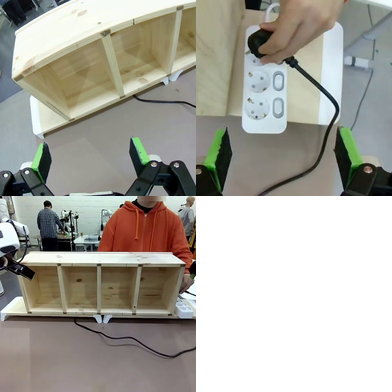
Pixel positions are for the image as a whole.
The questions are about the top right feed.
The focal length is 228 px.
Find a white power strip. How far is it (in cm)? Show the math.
Pixel: (266, 100)
Opposite edges: (244, 79), (286, 79)
Size in the image = 286 − 244 = 42 px
Actual size ≈ 6.7 cm
Depth = focal length × actual size ÷ size in the image = 228 × 6.7 ÷ 42 = 36.4 cm
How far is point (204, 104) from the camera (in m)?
0.213
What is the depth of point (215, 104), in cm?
27.2
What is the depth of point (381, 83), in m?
1.429
